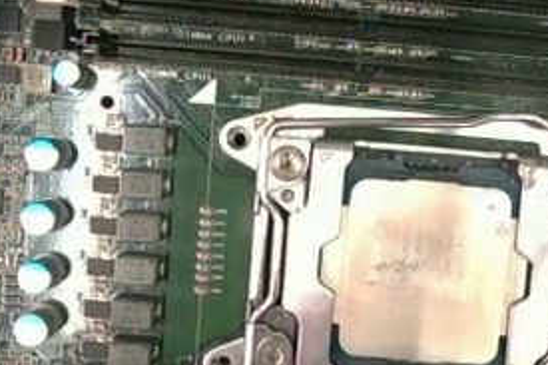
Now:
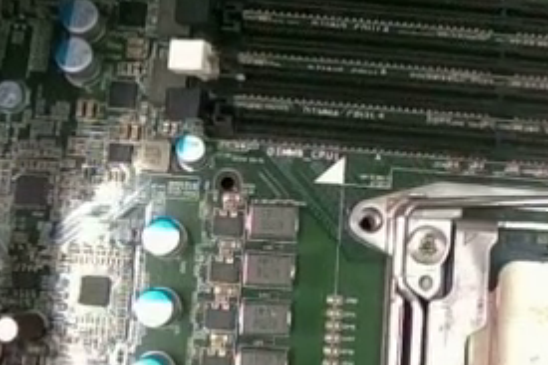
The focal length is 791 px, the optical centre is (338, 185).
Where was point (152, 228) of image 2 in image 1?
[33, 147]
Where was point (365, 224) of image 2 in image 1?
[236, 141]
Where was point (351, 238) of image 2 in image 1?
[221, 155]
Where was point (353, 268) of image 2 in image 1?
[223, 182]
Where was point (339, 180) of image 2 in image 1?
[211, 100]
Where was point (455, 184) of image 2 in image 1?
[319, 105]
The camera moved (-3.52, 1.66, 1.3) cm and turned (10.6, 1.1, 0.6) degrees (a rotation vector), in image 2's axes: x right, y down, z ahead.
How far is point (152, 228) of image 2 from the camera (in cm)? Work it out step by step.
Same point in image 1: (33, 147)
Lens distortion: small
Without the rotation = (33, 147) rotated by (-10.6, -1.1, -0.6) degrees = (13, 298)
Disparity in x = 13 - 152 = -139 px
Pixels from centre = 13 - 338 = -325 px
Depth = (focal length × move right - pixels from centre × move ahead) / disparity = (791 × (-3.52) - (-325) × 1.3) / (-139) = (-2784.32 - (-422.5)) / (-139) = -2361.82 / (-139) = 17.0 cm
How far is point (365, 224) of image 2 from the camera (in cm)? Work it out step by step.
Same point in image 1: (236, 141)
Lens distortion: small
Without the rotation = (236, 141) rotated by (-10.6, -1.1, -0.6) degrees = (220, 289)
Disparity in x = 220 - 365 = -145 px
Pixels from centre = 220 - 338 = -118 px
Depth = (focal length × move right - pixels from centre × move ahead) / disparity = (791 × (-3.52) - (-118) × 1.3) / (-145) = (-2784.32 - (-153.4)) / (-145) = -2630.92 / (-145) = 18.1 cm
